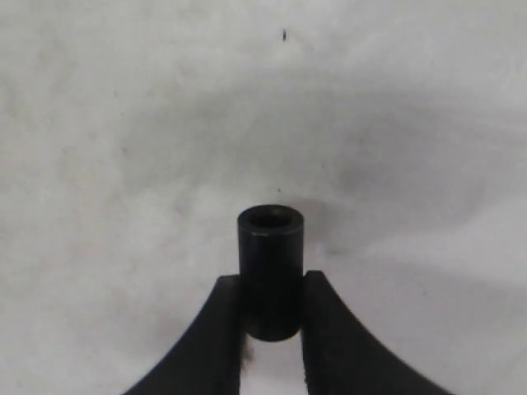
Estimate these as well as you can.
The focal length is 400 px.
Looking at this picture, how long is the black sleeve? Report lengths in inches.
Answer: About 1.4 in, I think.
How much jaw opening does the black sleeve require? Report lengths in inches.
Answer: Roughly 0.7 in.
